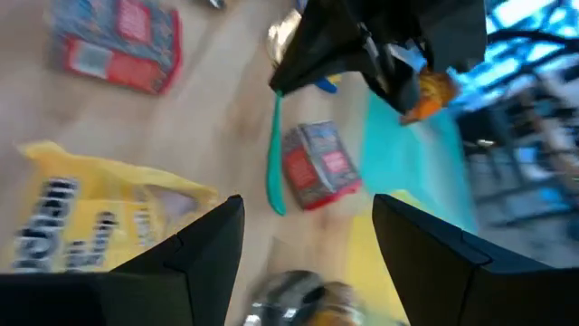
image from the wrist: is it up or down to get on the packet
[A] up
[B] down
[B] down

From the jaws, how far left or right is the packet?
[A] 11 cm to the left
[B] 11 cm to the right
[A] 11 cm to the left

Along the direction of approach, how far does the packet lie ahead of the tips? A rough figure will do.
4 cm

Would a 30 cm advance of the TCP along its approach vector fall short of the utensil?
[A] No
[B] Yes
[A] No

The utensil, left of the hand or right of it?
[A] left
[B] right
[A] left

